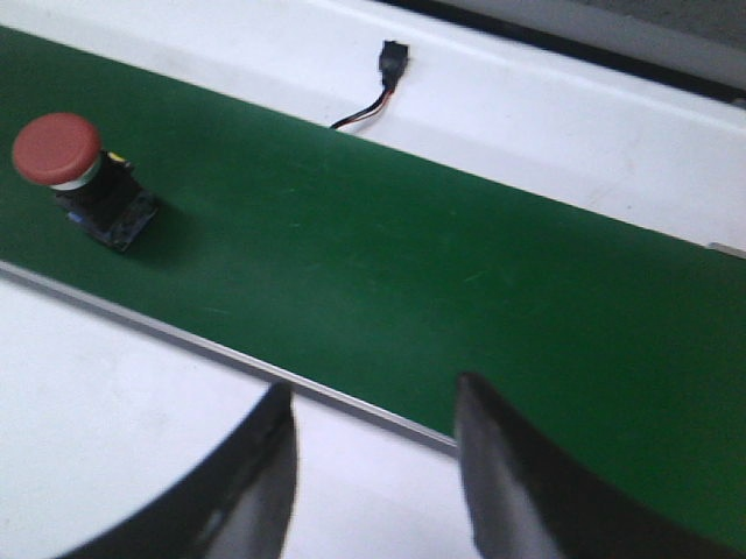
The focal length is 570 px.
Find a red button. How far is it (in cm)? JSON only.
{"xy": [58, 146], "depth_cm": 24.5}
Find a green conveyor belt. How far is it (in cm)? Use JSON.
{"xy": [377, 270], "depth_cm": 31.4}
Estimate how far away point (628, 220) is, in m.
0.397
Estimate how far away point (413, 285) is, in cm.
31.1
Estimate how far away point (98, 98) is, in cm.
35.8
